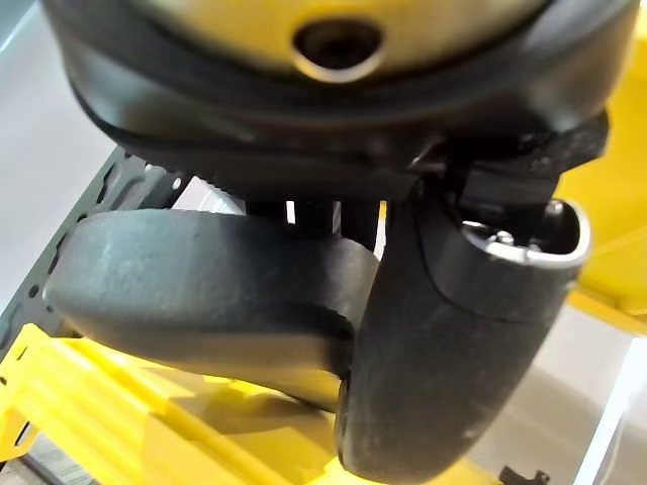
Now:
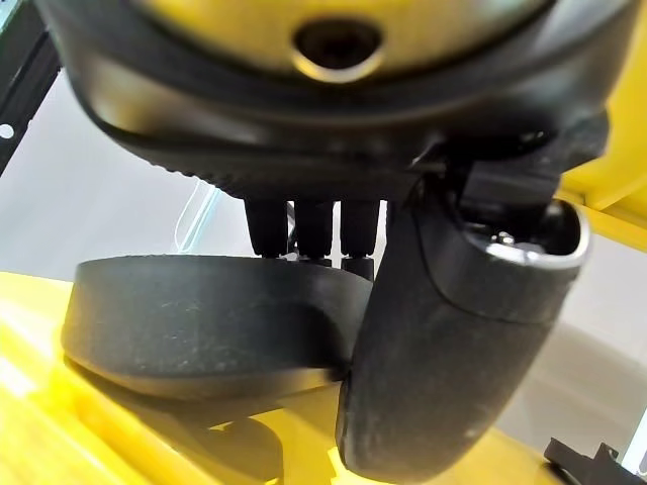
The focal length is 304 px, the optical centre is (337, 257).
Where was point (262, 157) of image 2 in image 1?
on the gripper
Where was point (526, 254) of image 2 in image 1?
on the gripper
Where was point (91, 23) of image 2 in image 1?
on the gripper
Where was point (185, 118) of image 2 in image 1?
on the gripper
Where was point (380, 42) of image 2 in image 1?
on the gripper
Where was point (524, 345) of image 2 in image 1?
on the gripper
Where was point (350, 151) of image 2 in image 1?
on the gripper
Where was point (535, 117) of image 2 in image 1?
on the gripper
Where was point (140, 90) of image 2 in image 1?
on the gripper
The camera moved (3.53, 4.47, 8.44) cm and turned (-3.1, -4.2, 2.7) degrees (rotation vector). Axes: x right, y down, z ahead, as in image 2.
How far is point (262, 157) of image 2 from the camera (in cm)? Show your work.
Match in image 1: it moves with the camera, so can't triangulate
Estimated depth ≈ 5.8 cm
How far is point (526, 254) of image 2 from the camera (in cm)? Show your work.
Match in image 1: it moves with the camera, so can't triangulate
Estimated depth ≈ 5.7 cm
